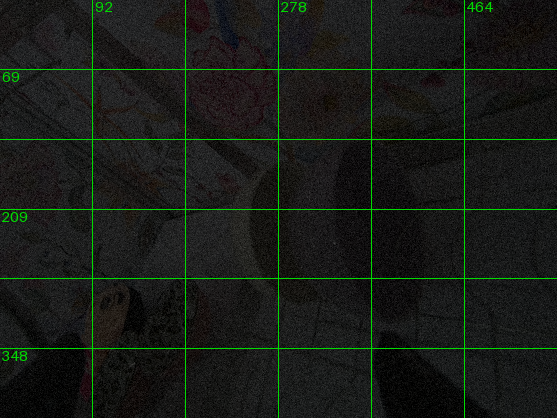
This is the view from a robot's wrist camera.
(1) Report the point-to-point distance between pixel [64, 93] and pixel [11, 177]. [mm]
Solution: approx. 216 mm
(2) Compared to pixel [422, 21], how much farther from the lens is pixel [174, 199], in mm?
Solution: approx. 444 mm
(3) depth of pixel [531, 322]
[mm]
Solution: approx. 220 mm
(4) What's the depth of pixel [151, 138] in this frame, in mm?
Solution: approx. 553 mm
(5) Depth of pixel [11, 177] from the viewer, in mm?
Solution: approx. 544 mm
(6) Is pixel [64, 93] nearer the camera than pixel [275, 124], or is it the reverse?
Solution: pixel [275, 124]
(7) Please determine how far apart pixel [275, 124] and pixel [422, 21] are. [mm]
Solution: approx. 208 mm
